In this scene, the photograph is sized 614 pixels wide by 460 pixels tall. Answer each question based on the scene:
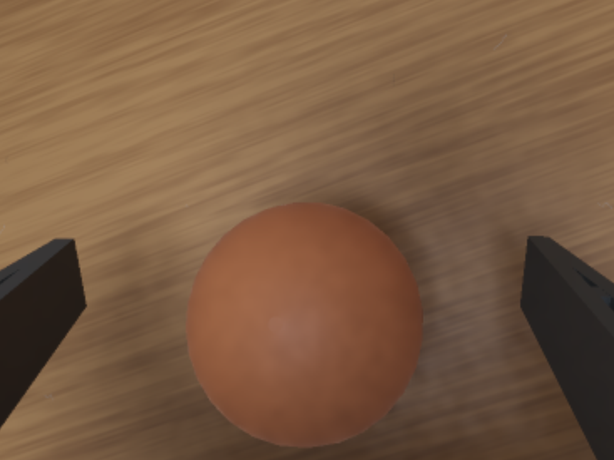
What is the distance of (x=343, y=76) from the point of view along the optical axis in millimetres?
173

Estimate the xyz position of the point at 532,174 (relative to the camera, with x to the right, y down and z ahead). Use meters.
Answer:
(0.065, -0.016, 0.158)

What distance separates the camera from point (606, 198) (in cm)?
15.3

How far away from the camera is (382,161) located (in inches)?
6.58

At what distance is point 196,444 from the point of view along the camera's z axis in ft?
0.557

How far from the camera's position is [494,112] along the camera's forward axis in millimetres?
162

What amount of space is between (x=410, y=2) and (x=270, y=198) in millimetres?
77

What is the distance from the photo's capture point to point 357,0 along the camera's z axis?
0.573 feet

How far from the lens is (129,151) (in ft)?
0.607

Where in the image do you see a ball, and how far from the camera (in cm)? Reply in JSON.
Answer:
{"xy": [305, 325], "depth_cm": 11.0}

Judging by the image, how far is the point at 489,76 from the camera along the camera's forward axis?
163 millimetres

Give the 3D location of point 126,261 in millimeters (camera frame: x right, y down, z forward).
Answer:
(-58, 9, 181)
